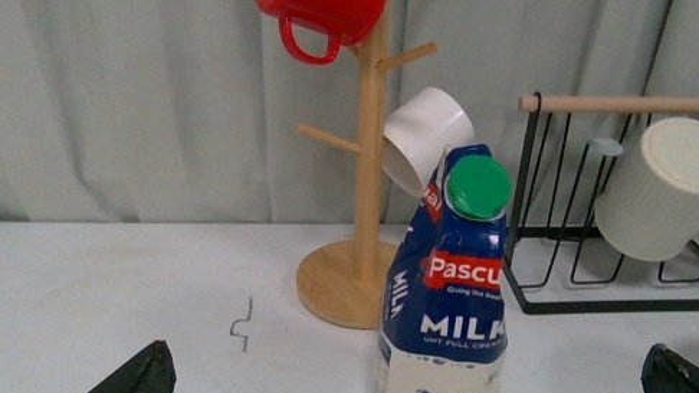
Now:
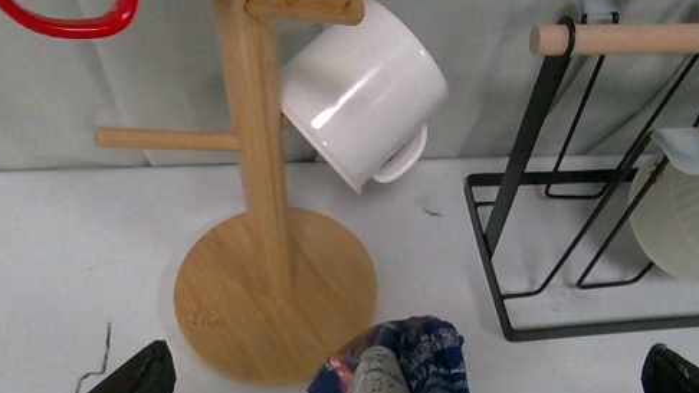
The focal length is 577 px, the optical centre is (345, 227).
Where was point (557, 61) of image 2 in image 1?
[532, 119]
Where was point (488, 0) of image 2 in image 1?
[494, 99]
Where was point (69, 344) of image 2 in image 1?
[226, 306]
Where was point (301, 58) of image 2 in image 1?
[392, 114]
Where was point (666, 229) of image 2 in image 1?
[614, 216]
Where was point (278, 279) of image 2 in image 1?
[369, 261]
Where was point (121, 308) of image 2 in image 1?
[259, 289]
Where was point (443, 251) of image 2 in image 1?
hidden
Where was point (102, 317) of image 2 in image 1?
[246, 293]
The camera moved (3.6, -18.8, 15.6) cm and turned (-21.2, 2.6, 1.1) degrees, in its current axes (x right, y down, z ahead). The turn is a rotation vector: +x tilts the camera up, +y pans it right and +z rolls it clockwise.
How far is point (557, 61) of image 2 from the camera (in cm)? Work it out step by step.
Same point in image 1: (532, 119)
Lens distortion: small
Corrected for the turn = (532, 119) rotated by (21.2, -2.6, -1.1) degrees = (525, -131)
Shift in y = -131 - 61 = -192 px
Pixels from centre = -131 - 227 = -358 px
Depth = (focal length · move down - pixels from centre · move ahead) / shift = (577 · (-18.8) - (-358) · 15.6) / (-192) = (-10847.6 - (-5584.8)) / (-192) = -5262.8 / (-192) = 27.4 cm
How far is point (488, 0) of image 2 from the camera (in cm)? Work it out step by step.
Same point in image 1: (494, 99)
Lens distortion: small
Corrected for the turn = (494, 99) rotated by (21.2, -2.6, -1.1) degrees = (484, -158)
Shift in y = -158 - 0 = -158 px
Pixels from centre = -158 - 227 = -385 px
Depth = (focal length · move down - pixels from centre · move ahead) / shift = (577 · (-18.8) - (-385) · 15.6) / (-158) = (-10847.6 - (-6006)) / (-158) = -4841.6 / (-158) = 30.6 cm
